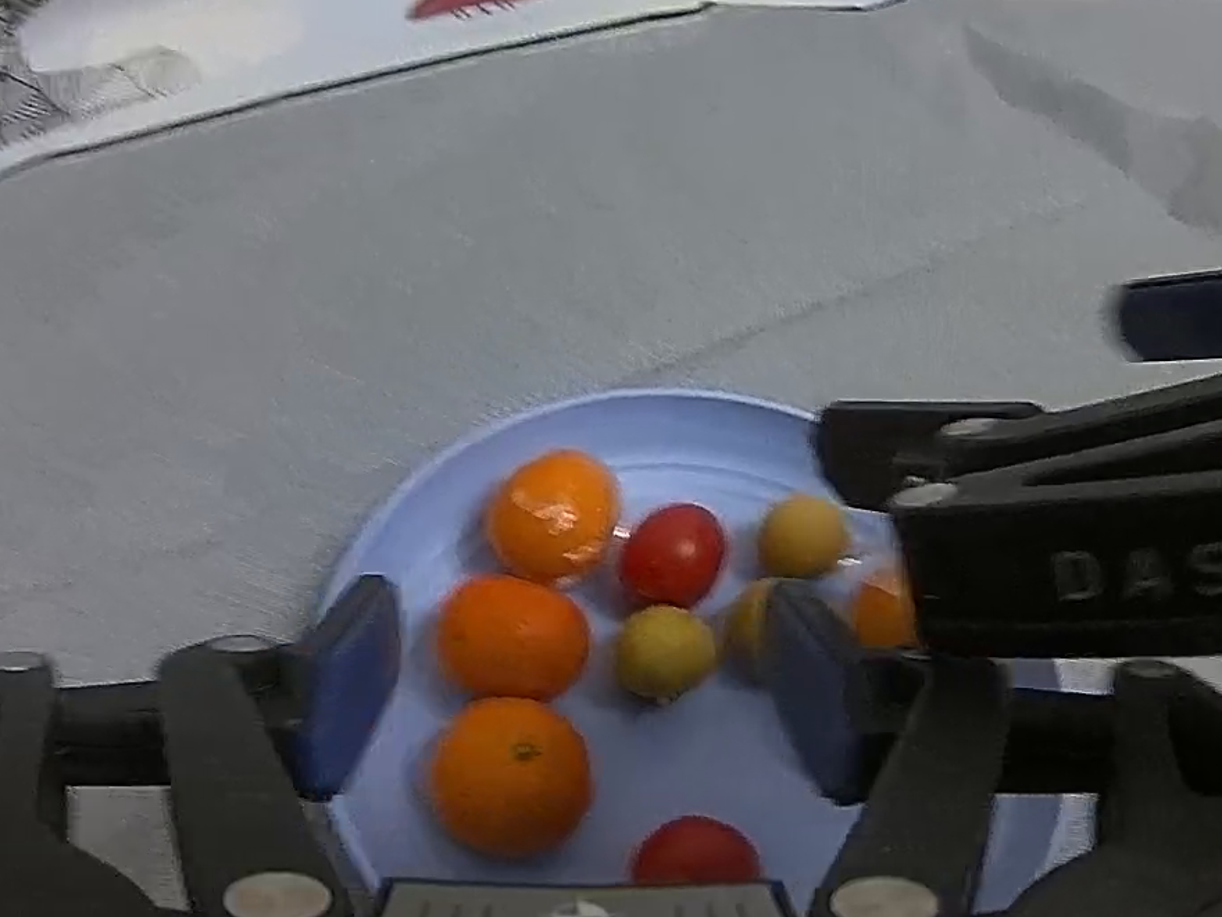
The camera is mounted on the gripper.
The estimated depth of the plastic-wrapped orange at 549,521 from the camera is 27.7 cm.
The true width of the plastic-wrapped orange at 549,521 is 3.9 cm.
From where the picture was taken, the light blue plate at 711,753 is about 25.8 cm away.
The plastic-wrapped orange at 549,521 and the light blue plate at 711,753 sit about 7.6 cm from each other.
